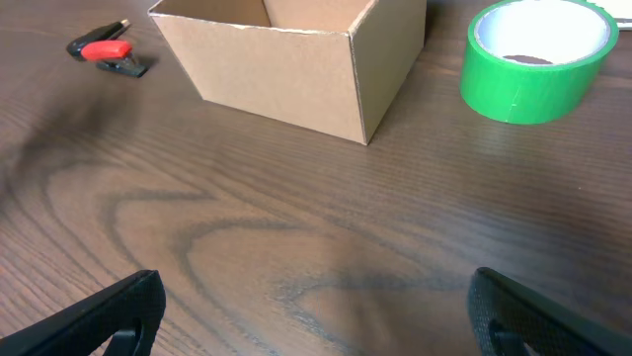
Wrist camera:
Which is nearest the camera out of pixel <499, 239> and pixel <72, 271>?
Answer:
pixel <499, 239>
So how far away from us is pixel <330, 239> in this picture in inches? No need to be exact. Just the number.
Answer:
9
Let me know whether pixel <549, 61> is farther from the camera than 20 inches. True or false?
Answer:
false
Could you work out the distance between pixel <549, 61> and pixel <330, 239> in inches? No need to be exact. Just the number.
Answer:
9
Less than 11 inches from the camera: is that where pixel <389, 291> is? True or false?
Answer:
true
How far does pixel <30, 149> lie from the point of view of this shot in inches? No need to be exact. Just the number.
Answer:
14
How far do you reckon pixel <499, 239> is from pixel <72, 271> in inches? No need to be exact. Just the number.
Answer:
12
